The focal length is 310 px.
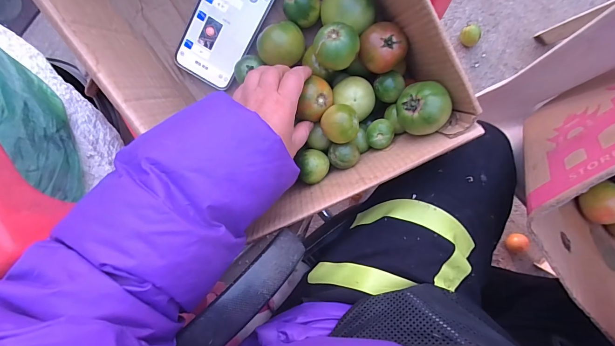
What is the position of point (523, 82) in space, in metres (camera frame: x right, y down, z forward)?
(0.282, -0.118, 0.407)

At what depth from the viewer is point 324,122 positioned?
0.348 meters

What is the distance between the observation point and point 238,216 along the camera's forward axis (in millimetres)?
272

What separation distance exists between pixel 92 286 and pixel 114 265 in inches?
0.71

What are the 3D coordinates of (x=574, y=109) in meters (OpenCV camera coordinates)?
(0.287, -0.068, 0.335)

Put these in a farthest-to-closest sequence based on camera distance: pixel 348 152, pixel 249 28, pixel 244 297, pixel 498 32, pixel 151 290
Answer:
pixel 498 32, pixel 249 28, pixel 348 152, pixel 244 297, pixel 151 290

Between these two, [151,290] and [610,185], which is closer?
[151,290]

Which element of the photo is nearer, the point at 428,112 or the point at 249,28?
the point at 428,112

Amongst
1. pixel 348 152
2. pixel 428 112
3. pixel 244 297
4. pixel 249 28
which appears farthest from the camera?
pixel 249 28

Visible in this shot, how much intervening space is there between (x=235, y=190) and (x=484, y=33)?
2.951 ft

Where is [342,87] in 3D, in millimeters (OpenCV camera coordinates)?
(42, -101, 369)

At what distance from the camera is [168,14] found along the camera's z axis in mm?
410

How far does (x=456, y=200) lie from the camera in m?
0.373

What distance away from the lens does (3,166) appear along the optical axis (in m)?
0.308

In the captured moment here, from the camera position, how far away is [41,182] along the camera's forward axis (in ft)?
1.391

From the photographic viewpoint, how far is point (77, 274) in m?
0.222

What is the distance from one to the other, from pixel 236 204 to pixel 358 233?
189 millimetres

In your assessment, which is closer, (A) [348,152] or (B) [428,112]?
(B) [428,112]

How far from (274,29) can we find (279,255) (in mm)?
260

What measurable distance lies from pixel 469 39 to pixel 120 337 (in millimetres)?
949

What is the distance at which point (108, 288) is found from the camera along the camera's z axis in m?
0.225

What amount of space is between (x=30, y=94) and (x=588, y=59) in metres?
0.681

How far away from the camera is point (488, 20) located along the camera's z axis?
33.46 inches
